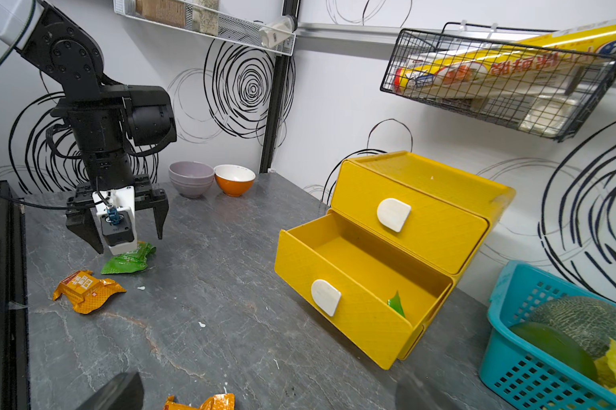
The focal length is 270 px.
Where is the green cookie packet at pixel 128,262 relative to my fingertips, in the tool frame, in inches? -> Left: 9.2 inches, down: 5.9 inches, forward: 12.2 inches.
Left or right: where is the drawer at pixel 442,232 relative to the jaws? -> Right.
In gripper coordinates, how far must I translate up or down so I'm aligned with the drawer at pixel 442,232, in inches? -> Down: 2.0 inches.
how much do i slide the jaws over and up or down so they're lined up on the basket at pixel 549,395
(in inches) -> Right: 13.2 inches, down: 8.6 inches.
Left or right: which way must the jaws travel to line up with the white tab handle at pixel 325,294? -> Right.
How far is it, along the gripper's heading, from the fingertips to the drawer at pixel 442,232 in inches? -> 8.5 inches.
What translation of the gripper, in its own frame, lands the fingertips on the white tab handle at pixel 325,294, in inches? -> Right: 2.5 inches, down: 4.4 inches, forward: 7.4 inches.
